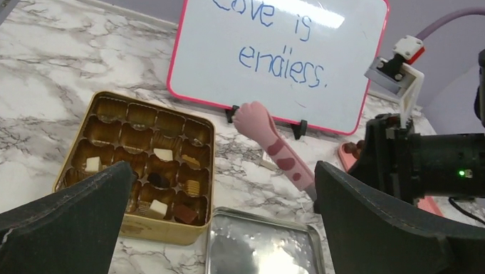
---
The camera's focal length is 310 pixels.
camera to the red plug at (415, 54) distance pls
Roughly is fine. 27 cm
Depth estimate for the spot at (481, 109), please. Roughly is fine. 25 cm
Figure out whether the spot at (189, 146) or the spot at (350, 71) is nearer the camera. The spot at (189, 146)
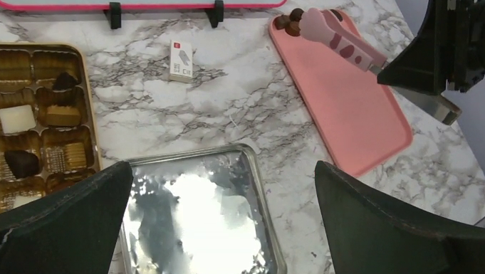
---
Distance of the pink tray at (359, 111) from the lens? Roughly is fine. 57 cm
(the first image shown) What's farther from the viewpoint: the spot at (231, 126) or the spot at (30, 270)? The spot at (231, 126)
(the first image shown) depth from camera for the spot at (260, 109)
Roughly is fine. 36 cm
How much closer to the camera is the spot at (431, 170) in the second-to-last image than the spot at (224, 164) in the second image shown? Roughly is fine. 14 cm
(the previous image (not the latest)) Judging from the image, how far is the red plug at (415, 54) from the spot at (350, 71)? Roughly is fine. 39 cm
